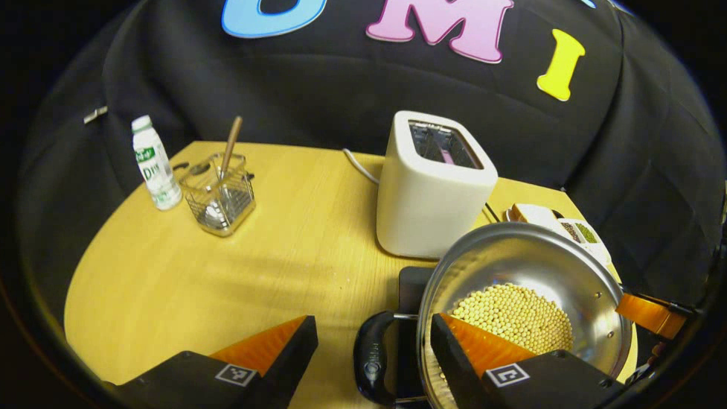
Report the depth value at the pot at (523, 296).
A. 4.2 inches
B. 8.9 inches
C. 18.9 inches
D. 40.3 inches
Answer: B
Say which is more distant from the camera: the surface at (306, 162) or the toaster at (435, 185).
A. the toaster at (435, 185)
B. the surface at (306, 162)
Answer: B
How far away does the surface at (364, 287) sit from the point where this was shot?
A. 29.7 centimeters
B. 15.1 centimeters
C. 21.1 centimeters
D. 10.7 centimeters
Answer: A
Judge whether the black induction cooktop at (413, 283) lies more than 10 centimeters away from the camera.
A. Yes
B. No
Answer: A
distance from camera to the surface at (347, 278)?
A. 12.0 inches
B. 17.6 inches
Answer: A
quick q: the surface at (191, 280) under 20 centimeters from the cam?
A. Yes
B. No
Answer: B
